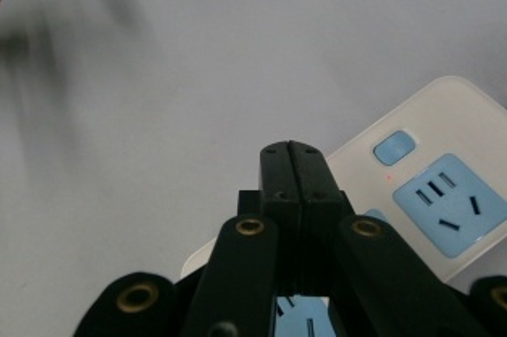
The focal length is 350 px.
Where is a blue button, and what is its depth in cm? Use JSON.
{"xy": [398, 145], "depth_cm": 16.2}
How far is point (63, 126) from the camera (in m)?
0.257
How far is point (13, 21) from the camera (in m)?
0.326
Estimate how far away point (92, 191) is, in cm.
22.7
